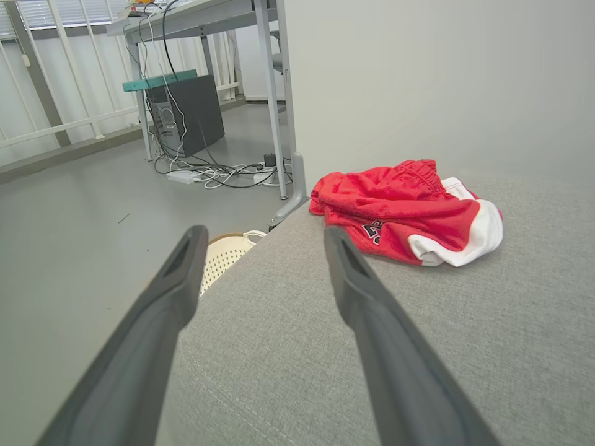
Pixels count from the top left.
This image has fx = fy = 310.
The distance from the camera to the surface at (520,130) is 676 mm.
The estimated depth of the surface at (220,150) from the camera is 2006 mm.
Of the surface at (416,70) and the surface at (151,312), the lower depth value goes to the surface at (151,312).
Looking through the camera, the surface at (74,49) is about 2139 mm away.
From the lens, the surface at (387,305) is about 75 mm away.
